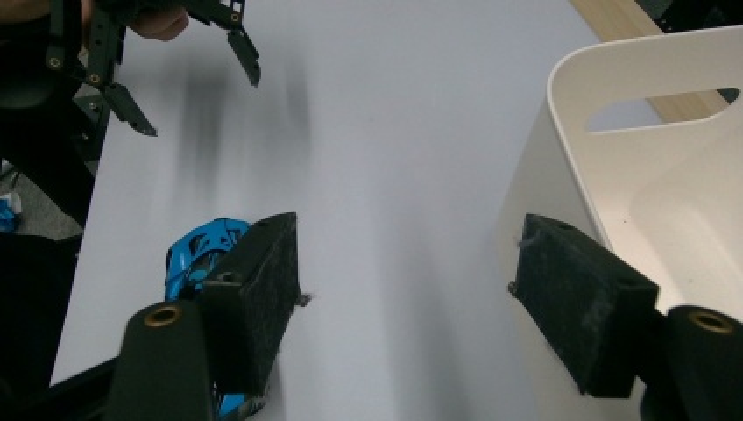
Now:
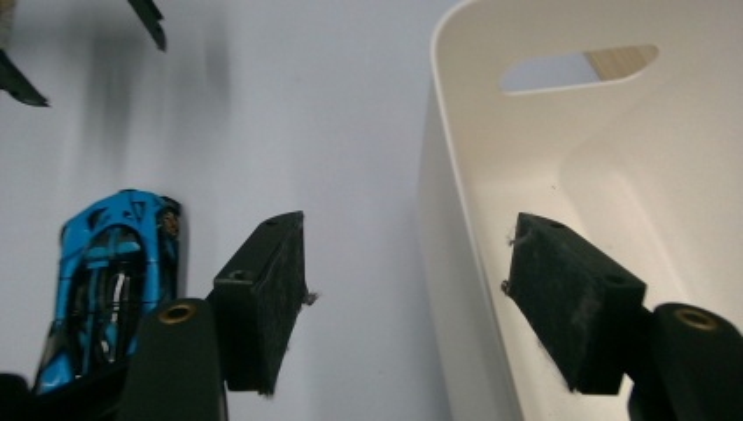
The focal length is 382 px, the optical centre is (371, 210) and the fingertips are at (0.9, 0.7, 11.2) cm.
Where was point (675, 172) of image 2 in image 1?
out of view
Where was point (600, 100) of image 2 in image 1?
[677, 139]
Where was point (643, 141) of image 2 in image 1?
[721, 178]
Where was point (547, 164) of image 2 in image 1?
[620, 198]
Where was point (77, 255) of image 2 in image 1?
[181, 277]
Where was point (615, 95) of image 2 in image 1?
[693, 134]
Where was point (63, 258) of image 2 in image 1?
[169, 280]
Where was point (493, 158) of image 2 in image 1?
[566, 191]
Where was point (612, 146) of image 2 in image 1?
[686, 183]
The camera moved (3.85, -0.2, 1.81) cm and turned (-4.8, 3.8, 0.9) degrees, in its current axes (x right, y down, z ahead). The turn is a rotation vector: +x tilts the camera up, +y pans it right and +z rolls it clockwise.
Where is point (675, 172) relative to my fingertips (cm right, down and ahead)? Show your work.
Same point in image 1: out of view, so can't triangulate
Depth ≈ 23.9 cm
Right of the camera ≈ 19.3 cm
Down from the camera ≈ -2.4 cm
Offset = (right, down, depth) - fingertips = (19.3, -2.4, 23.9) - (0.9, 0.7, 11.2) = (18.4, -3.1, 12.7) cm
If I closed now, would that point be between the fingertips? no
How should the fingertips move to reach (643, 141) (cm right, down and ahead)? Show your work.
Same point in image 1: (721, 178)
Lens distortion: small
Corrected for the turn = (721, 178) rotated by (4.8, -3.8, -0.9) degrees = (680, 143)
Parallax in x = 680 - 643 = 37 px
Pixels from centre = 680 - 371 = 309 px
Depth = (focal length × move right - pixels from centre × move ahead) / parallax = (382 × 3.85 - 309 × 1.81) / 37 = (1470.7 - 559.29) / 37 = 911.41 / 37 = 24.6 cm
Right of the camera ≈ 17.8 cm
Down from the camera ≈ -4.5 cm
Offset = (right, down, depth) - fingertips = (17.8, -4.5, 24.6) - (0.9, 0.7, 11.2) = (16.9, -5.2, 13.4) cm
If I closed now, would that point be between the fingertips? no
